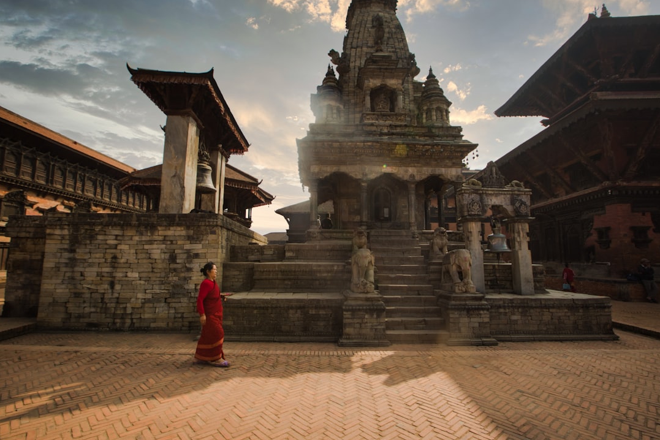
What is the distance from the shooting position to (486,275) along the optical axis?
918cm

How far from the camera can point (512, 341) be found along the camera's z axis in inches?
276

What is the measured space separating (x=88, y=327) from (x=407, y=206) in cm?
1387

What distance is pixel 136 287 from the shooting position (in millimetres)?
7798

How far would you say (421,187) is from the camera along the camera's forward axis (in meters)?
16.2

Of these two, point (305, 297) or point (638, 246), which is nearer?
point (305, 297)

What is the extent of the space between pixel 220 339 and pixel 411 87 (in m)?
18.5

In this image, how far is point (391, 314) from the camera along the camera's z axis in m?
7.32

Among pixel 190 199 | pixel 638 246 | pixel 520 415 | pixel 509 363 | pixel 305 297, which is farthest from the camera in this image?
pixel 638 246

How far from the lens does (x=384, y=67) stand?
16104mm

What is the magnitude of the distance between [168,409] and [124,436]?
1.93ft

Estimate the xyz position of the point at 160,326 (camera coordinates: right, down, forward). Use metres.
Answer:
(-4.60, 2.89, 7.70)

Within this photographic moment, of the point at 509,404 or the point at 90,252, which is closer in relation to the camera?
the point at 509,404

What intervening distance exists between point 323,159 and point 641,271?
15.0 m

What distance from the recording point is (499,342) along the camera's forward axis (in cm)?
691

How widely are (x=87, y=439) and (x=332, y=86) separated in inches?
715

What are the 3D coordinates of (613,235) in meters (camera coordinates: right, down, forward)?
(13.58, 0.71, 13.61)

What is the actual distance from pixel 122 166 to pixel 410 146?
88.2 feet

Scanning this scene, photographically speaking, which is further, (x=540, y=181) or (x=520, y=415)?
(x=540, y=181)

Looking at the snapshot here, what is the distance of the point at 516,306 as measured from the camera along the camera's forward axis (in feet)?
23.9

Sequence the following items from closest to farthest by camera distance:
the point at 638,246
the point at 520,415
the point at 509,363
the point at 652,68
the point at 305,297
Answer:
1. the point at 520,415
2. the point at 509,363
3. the point at 305,297
4. the point at 638,246
5. the point at 652,68

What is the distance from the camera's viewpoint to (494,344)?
21.9ft

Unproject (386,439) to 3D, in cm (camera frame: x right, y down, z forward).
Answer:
(64, 248, 321)
